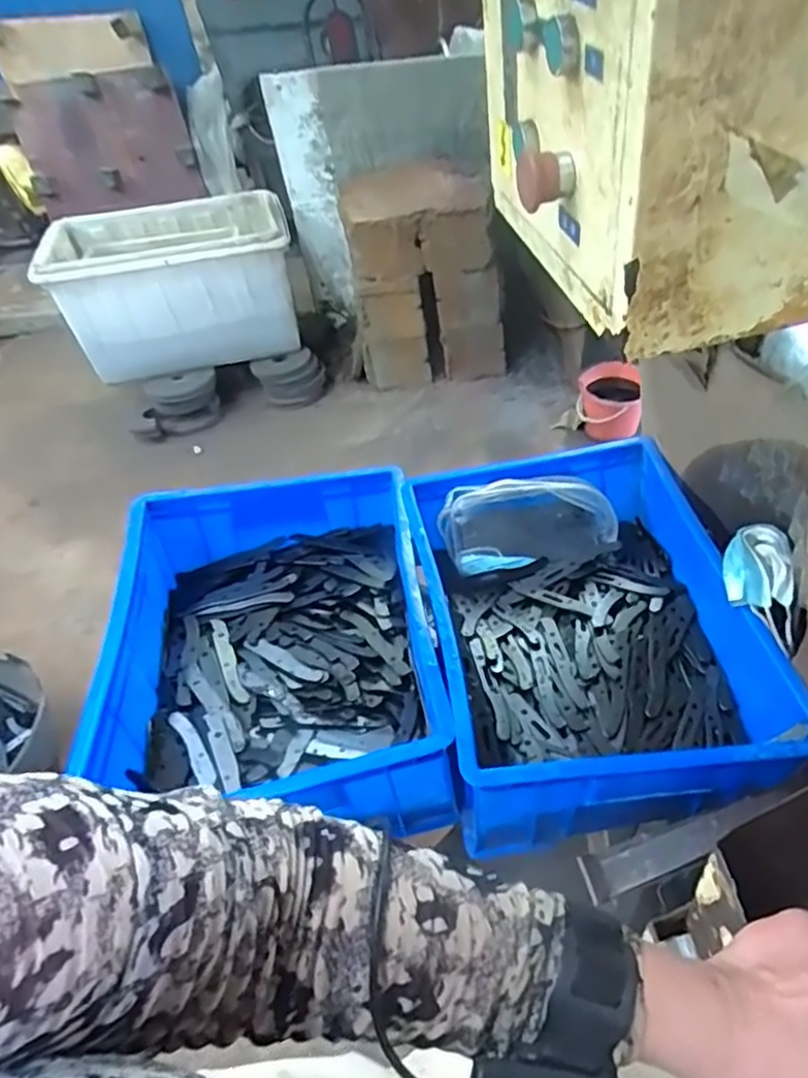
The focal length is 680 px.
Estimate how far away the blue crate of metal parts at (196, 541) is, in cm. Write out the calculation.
Edge pixels: (70, 747), (453, 747)
True size ≈ 39.1 cm
Size in pixels = 453 − 70 = 383 px
Depth = focal length × true size ÷ size in pixels = 680 × 39.1 ÷ 383 = 69.4 cm
